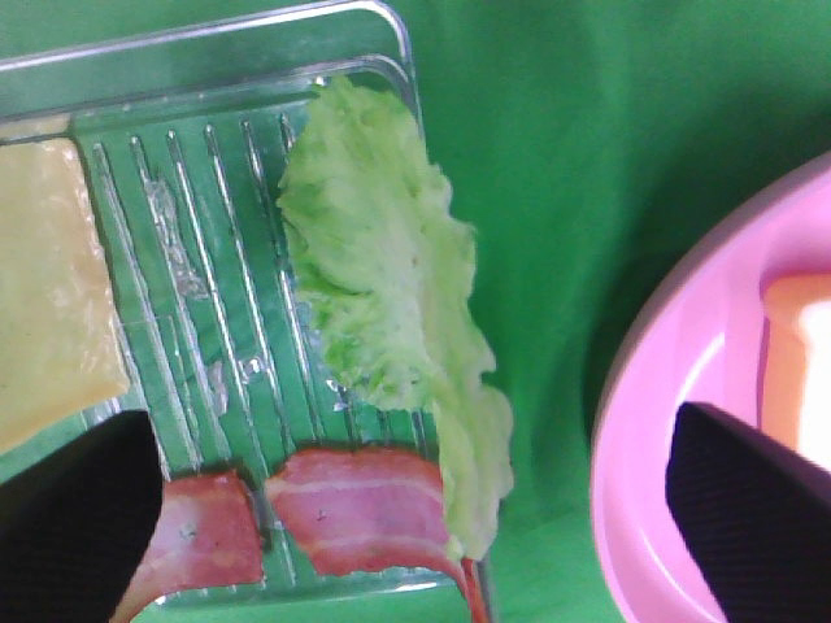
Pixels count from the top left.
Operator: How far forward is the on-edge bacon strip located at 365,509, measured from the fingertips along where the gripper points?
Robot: It's 7.5 centimetres.
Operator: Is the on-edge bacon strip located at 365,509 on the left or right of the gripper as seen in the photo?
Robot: Left!
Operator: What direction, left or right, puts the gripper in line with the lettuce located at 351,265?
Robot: The answer is left.
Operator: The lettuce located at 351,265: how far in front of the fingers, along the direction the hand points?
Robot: Roughly 7.7 centimetres ahead of the tips.
